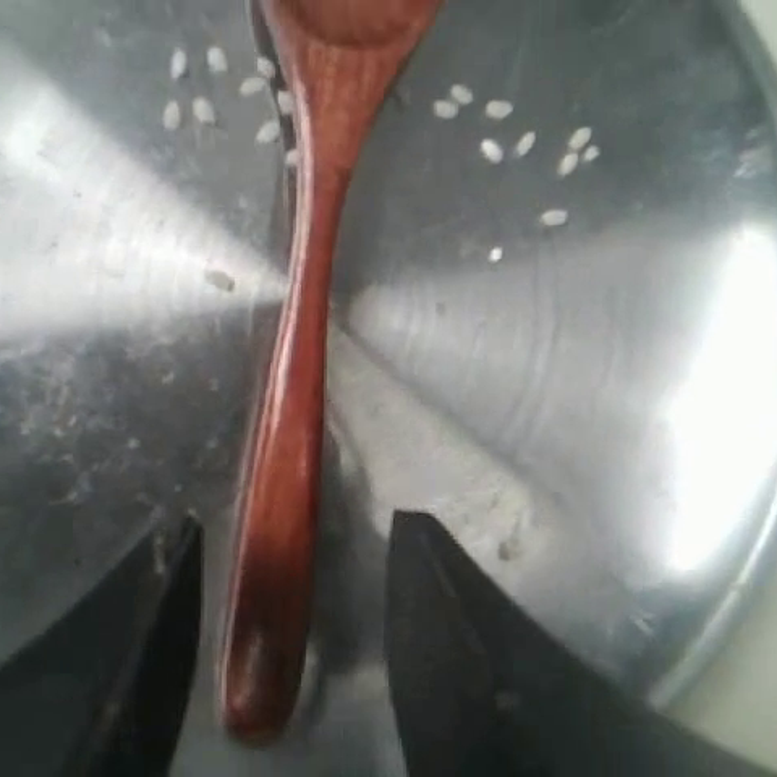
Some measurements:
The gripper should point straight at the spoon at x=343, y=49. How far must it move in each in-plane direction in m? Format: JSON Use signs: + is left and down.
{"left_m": -0.008, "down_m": -0.073}
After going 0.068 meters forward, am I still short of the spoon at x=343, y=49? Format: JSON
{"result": false}
